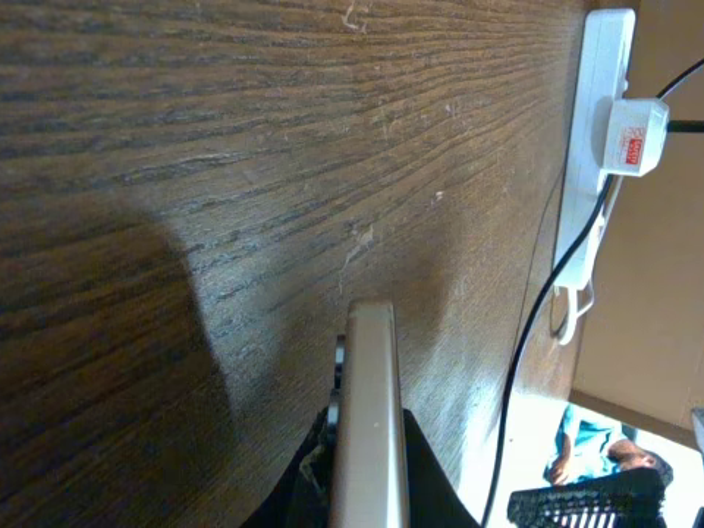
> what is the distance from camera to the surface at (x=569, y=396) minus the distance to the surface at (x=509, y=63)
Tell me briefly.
It's 26.0 in deeper.
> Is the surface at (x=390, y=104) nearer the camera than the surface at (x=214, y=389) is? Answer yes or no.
no
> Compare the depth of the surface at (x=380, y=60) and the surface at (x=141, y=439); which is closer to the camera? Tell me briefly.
The nearer one is the surface at (x=141, y=439).
